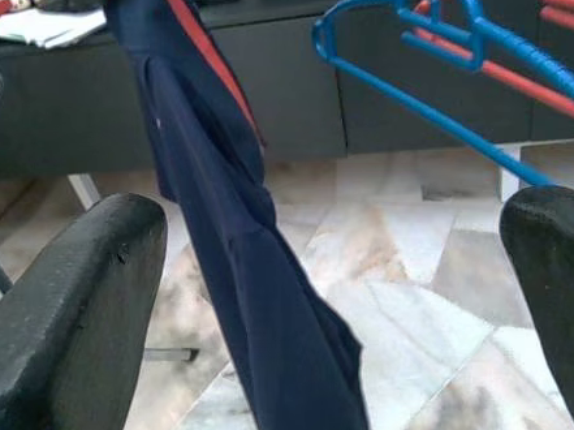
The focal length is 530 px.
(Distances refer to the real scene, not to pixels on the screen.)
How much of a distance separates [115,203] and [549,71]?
0.20 metres

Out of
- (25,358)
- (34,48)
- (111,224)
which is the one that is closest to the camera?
(25,358)

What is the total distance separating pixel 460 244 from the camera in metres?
1.17

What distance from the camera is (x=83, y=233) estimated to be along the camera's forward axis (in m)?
0.08

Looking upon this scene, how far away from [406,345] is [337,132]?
1.427 ft

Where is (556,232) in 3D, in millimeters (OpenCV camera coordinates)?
(42, 3, 81)

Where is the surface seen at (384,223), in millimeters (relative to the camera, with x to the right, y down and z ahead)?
(236, 20, 1270)

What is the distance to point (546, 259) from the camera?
86mm

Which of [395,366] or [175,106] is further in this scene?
[395,366]

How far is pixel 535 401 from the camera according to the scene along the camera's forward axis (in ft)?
2.85

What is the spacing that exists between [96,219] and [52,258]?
12mm

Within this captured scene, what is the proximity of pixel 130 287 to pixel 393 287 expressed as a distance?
1065 mm

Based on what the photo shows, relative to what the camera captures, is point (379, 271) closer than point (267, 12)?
No

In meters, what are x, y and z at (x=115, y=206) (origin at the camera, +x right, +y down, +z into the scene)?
(-0.029, -0.001, 0.089)

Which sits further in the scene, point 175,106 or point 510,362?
point 510,362

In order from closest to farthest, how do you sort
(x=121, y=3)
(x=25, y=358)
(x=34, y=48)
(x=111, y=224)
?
1. (x=25, y=358)
2. (x=111, y=224)
3. (x=121, y=3)
4. (x=34, y=48)

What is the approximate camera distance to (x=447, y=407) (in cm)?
89.5

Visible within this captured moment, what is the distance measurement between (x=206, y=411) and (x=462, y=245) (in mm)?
633

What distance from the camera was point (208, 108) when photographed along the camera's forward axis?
0.34 meters

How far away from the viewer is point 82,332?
0.07 m

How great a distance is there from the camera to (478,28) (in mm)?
250

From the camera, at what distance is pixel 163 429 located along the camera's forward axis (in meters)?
0.98

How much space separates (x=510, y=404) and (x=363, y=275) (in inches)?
15.25
